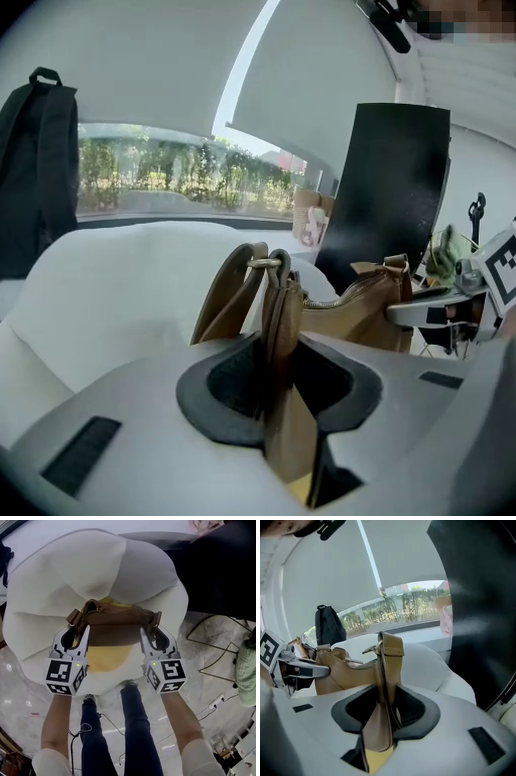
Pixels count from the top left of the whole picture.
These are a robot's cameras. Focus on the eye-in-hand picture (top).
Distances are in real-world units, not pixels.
The distance of the point at (224, 169) from the point at (216, 240) is about 54 cm.
From where the picture was taken, the point at (216, 240) is about 28 cm away.
The camera is separated from the point at (313, 160) by 69 cm.
In this photo, of the point at (146, 258) and the point at (208, 149), the more distant one is the point at (208, 149).
